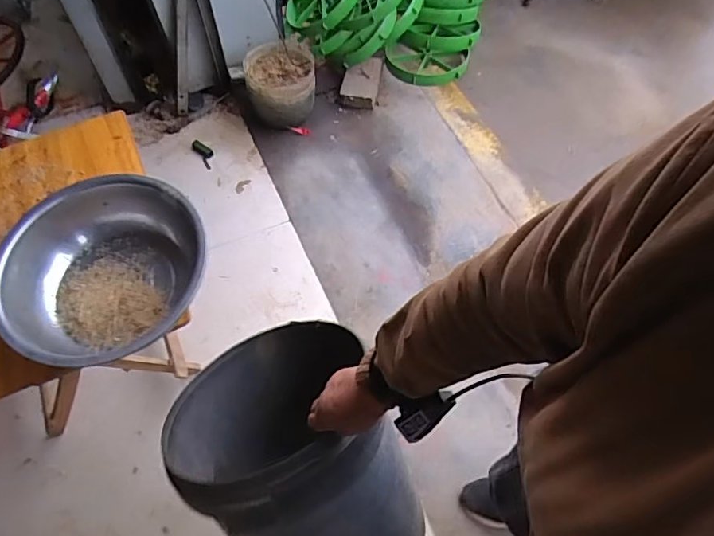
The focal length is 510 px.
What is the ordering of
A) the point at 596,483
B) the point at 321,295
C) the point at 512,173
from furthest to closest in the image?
1. the point at 512,173
2. the point at 321,295
3. the point at 596,483

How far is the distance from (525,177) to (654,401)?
4.814 feet

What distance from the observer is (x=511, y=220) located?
1.537 metres

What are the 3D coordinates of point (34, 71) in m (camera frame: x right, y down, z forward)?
(-1.189, -0.725, 1.803)

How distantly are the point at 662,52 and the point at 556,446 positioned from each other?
2066mm

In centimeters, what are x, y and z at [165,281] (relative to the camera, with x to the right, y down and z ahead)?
(-34.1, 2.4, 88.7)

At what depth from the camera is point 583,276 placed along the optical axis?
282 mm

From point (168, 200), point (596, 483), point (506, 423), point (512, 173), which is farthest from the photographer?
point (512, 173)

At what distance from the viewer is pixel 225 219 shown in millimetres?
1519

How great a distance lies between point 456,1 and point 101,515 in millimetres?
1877

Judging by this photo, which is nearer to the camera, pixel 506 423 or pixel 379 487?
pixel 379 487

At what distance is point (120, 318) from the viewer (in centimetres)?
85.0

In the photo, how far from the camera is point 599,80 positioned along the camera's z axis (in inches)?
71.55

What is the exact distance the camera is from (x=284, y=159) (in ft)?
5.350

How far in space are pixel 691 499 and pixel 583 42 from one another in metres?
2.002

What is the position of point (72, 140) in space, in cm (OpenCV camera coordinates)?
(-60.4, -27.0, 104.0)

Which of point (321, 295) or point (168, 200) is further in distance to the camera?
point (321, 295)

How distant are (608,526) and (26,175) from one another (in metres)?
1.131

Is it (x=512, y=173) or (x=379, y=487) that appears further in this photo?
(x=512, y=173)

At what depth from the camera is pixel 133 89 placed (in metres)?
1.696

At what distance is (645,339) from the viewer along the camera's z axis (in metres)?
0.246

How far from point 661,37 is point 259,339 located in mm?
1899

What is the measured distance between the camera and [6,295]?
766 millimetres
